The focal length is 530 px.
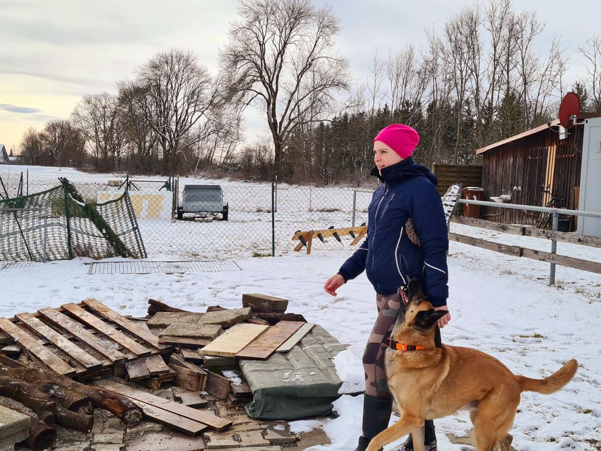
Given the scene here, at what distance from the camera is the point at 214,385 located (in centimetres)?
453

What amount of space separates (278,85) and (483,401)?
39538 millimetres

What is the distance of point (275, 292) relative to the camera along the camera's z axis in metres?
8.11

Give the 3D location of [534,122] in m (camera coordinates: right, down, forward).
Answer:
(14.70, -6.45, 33.17)

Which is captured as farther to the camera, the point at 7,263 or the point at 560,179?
the point at 560,179

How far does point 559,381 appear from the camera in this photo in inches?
118

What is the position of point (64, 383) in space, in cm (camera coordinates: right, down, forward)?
(-183, 122, 417)

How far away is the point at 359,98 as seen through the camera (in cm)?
3983

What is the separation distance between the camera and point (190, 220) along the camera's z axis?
1809cm

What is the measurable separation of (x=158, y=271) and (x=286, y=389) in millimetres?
5827

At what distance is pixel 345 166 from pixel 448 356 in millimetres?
36556

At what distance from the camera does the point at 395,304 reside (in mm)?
3107

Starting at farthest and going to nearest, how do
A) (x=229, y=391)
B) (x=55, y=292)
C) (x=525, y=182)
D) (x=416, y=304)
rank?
(x=525, y=182), (x=55, y=292), (x=229, y=391), (x=416, y=304)

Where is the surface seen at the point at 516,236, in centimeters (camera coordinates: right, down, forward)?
(651, 32, 1599)

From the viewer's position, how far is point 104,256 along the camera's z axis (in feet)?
34.1

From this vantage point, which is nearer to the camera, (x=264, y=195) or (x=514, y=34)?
(x=264, y=195)

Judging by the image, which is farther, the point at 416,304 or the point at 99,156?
the point at 99,156

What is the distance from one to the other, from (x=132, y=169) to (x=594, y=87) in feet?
120

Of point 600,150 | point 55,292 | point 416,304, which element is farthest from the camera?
point 600,150

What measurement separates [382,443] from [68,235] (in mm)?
8608

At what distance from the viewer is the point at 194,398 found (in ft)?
14.3

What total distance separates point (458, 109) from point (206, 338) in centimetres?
3442

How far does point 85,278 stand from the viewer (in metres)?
8.60
